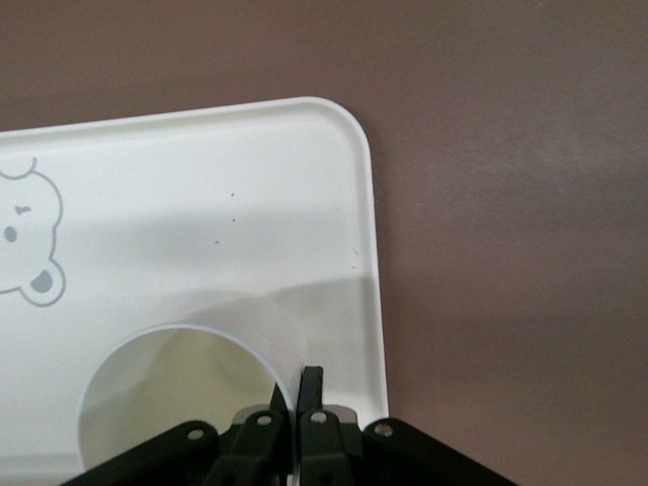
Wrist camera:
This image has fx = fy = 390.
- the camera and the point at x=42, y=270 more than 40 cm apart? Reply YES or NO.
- NO.
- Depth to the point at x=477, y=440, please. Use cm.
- Approx. 22.3 cm.
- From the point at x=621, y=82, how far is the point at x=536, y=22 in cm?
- Approx. 5.3 cm.
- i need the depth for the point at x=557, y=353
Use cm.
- Approx. 21.4 cm.
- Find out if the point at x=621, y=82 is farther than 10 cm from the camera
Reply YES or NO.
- YES.
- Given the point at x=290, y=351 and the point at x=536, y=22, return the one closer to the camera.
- The point at x=290, y=351.
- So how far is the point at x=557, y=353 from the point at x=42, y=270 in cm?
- Approx. 30.6 cm.
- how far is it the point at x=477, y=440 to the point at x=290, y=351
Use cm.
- Approx. 13.6 cm.
